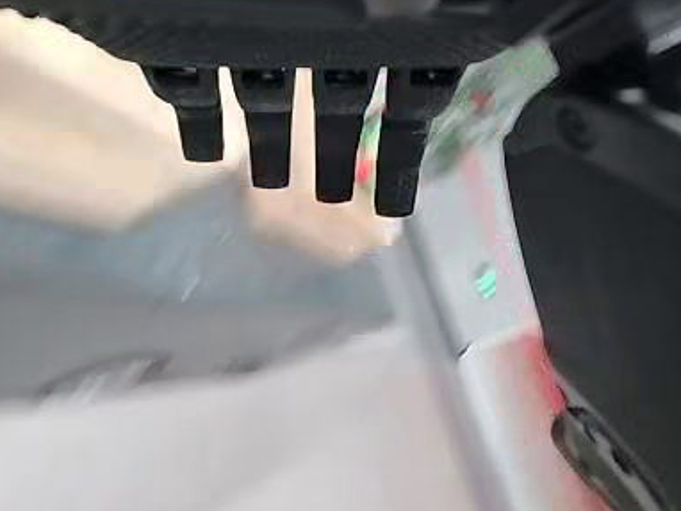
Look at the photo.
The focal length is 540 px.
distance from camera to the spot at x=537, y=171 in cm? Number only. -> 7.6
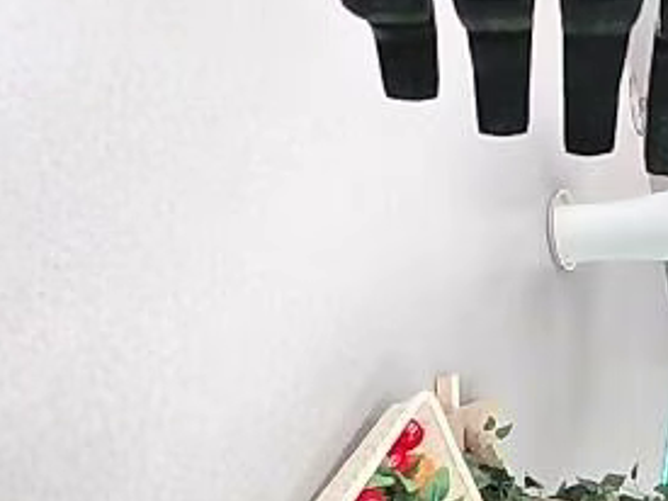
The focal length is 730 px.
distance from camera to the spot at x=117, y=458 in cm? Number only. -> 87.1
